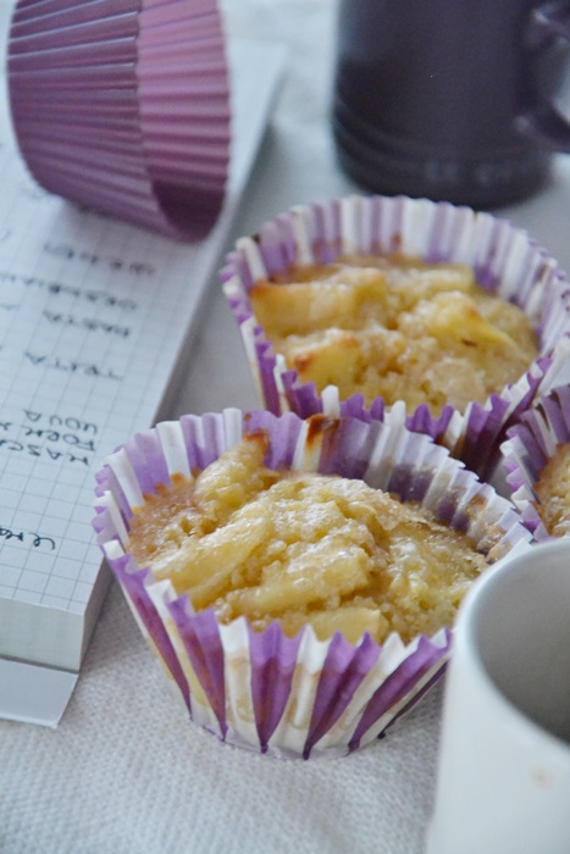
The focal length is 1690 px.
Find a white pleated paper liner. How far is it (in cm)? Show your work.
Position in the image: (274, 663)
Opposite edges: (222, 736), (372, 421)
Apparent size = √((372 − 222)² + (736 − 421)²) = 349 px
Physical size ≈ 5.6 cm
Depth = focal length × physical size / apparent size = 1690 × 5.6 / 349 = 27.1 cm
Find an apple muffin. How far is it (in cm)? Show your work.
Position in the image: (303, 550)
Opposite edges: (134, 516), (469, 582)
Apparent size = √((469 − 134)² + (582 − 516)²) = 341 px
Physical size ≈ 5.5 cm
Depth = focal length × physical size / apparent size = 1690 × 5.5 / 341 = 27.3 cm
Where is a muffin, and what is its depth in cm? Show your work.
Position in the image: (270, 534)
Opposite edges: (98, 534), (460, 597)
Apparent size = √((460 − 98)² + (597 − 534)²) = 367 px
Physical size ≈ 5.9 cm
Depth = focal length × physical size / apparent size = 1690 × 5.9 / 367 = 27.2 cm
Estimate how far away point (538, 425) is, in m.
0.30
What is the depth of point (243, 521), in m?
0.27
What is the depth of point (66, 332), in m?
0.33
